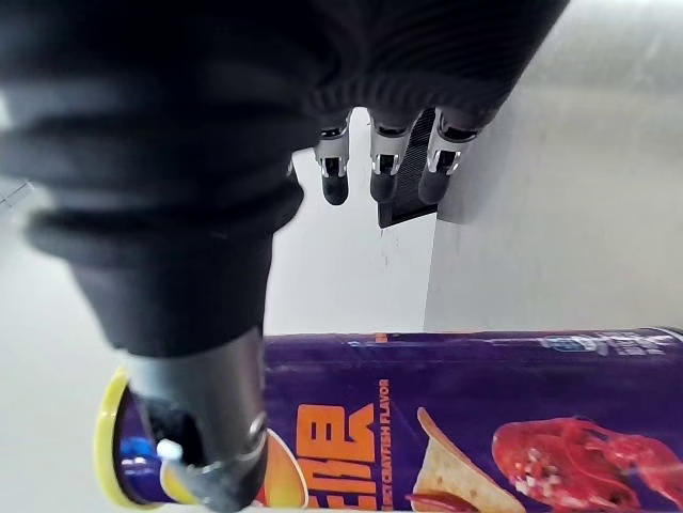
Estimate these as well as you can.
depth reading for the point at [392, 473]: 95mm
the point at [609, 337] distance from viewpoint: 107mm
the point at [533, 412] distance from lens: 94mm
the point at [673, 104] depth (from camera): 173mm
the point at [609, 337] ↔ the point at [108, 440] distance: 167mm
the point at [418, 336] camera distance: 117mm
